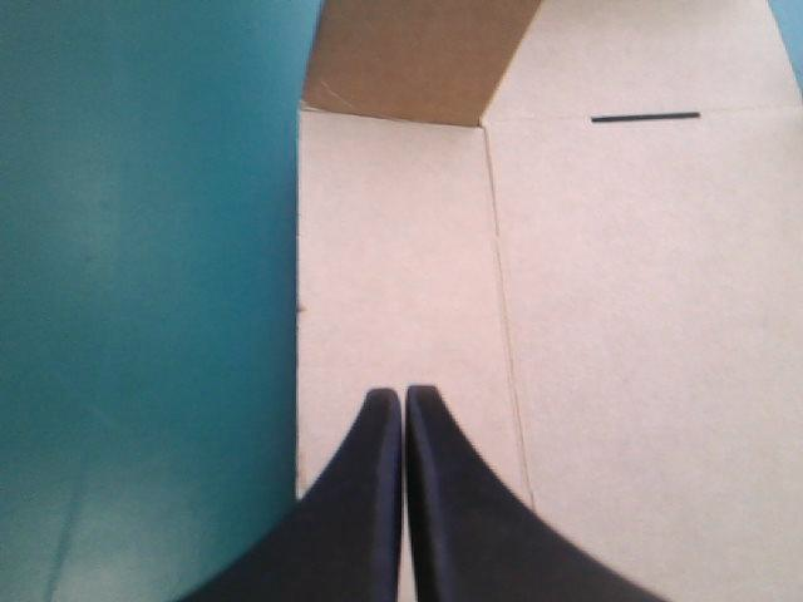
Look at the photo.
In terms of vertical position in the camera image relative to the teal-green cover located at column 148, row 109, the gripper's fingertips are further down.
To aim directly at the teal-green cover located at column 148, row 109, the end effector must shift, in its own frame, up.
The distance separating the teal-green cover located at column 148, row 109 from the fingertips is 28 centimeters.
